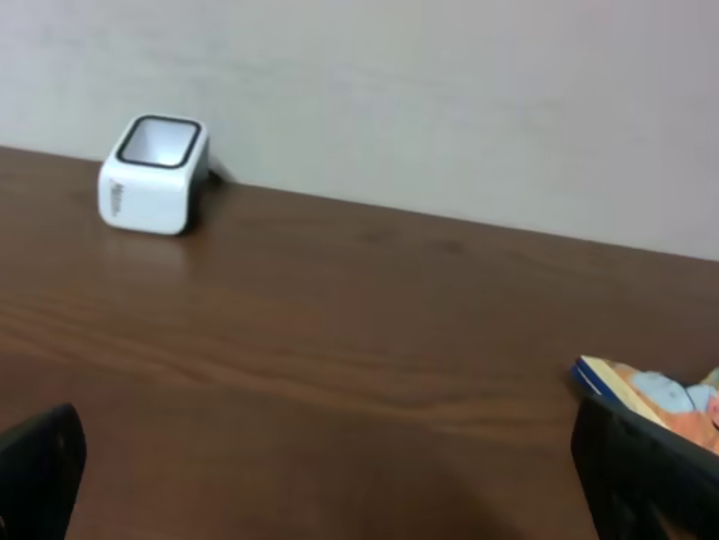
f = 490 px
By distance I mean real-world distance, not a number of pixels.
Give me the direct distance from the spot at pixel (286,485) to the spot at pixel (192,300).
187mm
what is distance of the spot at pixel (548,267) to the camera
543mm
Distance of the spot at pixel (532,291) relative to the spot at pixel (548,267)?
62mm
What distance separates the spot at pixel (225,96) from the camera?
555mm
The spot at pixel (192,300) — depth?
398mm
